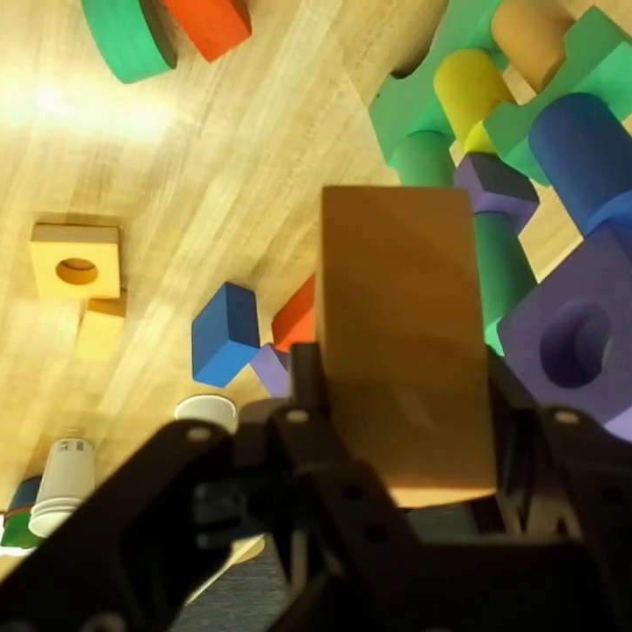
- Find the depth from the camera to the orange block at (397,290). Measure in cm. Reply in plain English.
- Maybe 15.5cm.
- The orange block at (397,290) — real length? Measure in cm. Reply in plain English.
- 7.9cm or so.
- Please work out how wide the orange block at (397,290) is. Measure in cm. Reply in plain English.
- 3.9cm, roughly.
